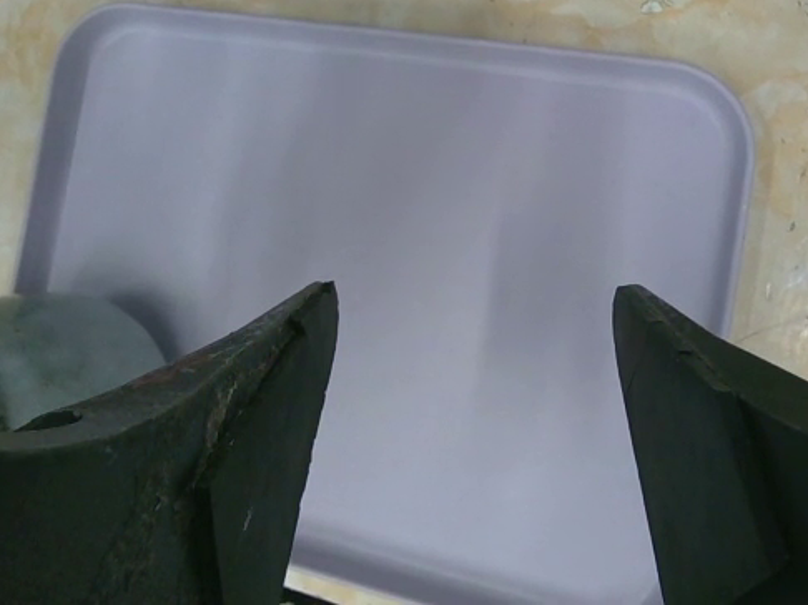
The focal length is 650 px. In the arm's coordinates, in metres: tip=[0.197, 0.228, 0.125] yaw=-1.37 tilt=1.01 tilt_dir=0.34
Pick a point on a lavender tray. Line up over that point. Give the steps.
Lavender tray: pixel (411, 175)
Where the gripper would land: (542, 296)
Error right in the image ≈ -0.054 m
Error up in the image ≈ 0.050 m
Image right, in the arm's axes = (cos(yaw), sin(yaw)) = (cos(-1.37), sin(-1.37)) = (0.199, -0.980)
Image up, in the arm's axes = (-sin(yaw), cos(yaw)) = (0.980, 0.199)
Move = error right × image right + error up × image up = -0.054 × (0.199, -0.980) + 0.050 × (0.980, 0.199) = (0.038, 0.063) m
New position = tip + move = (0.197, 0.228) + (0.038, 0.063) = (0.235, 0.291) m
Distance to move = √(0.038² + 0.063²) = 0.074 m
Lined up before the move (within 0.02 m)? 0.074 ≥ 0.02, so no
